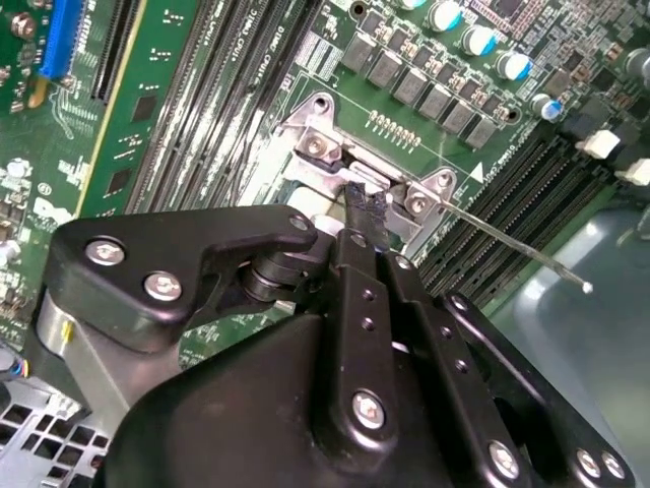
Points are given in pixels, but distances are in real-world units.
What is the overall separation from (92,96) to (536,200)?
0.167 meters

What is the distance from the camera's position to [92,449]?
0.815ft

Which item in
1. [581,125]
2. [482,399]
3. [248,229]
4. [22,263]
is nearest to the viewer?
[482,399]

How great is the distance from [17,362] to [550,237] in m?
0.255

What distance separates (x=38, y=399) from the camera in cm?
25.3

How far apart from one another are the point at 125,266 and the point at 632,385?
14.9 cm

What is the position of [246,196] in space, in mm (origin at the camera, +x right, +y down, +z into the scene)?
(-31, -18, 161)

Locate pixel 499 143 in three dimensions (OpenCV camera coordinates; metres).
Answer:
(0.065, -0.036, 0.149)

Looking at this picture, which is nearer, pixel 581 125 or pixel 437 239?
pixel 581 125

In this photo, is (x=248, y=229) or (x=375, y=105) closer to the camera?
(x=248, y=229)

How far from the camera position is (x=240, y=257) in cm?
9.8

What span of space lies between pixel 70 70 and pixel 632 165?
0.649 ft

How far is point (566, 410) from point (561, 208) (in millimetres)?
93

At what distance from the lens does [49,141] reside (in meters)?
0.154

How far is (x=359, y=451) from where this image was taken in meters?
0.057

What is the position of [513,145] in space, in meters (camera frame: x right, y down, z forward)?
(0.070, -0.036, 0.148)

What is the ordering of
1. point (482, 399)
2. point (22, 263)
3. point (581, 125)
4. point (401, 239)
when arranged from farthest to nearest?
point (22, 263)
point (401, 239)
point (581, 125)
point (482, 399)

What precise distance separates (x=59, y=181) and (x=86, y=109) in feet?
0.115

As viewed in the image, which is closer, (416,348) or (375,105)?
(416,348)

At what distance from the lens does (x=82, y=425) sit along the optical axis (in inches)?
10.07

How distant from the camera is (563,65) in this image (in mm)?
134

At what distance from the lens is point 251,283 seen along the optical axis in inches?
4.28

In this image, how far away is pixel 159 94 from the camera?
0.438 feet
